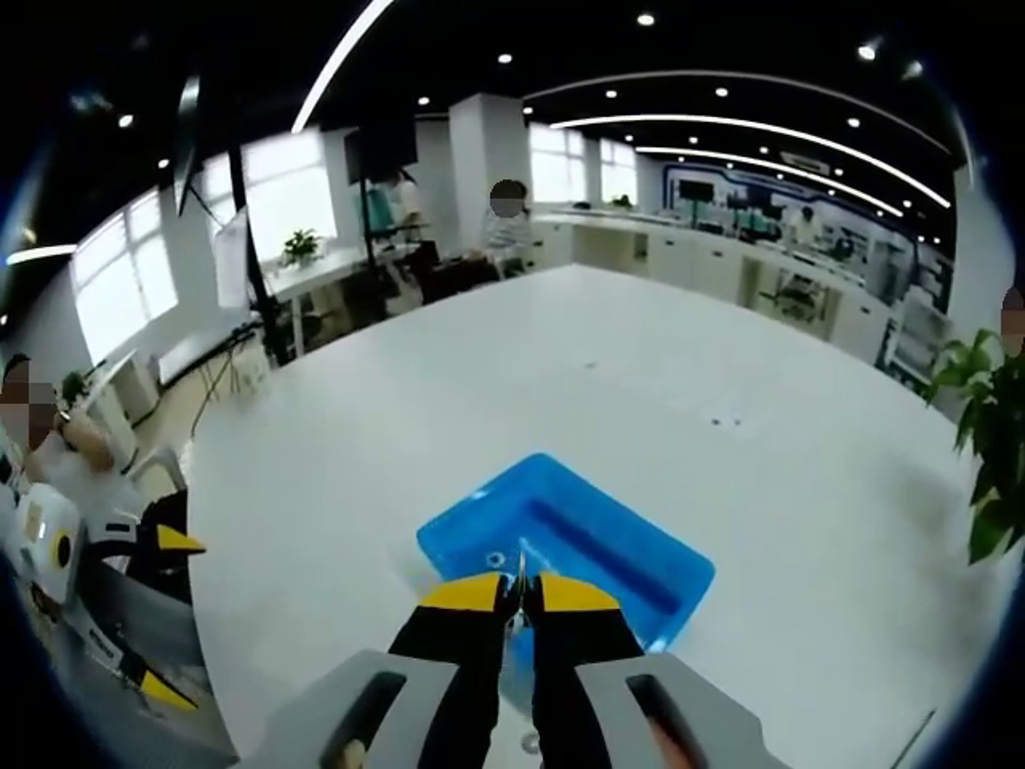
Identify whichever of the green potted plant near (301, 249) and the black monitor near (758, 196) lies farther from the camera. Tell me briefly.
The black monitor, I'd say.
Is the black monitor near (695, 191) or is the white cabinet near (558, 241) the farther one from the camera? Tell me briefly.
It's the black monitor.
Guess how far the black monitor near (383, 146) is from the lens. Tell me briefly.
Approximately 1.232m.
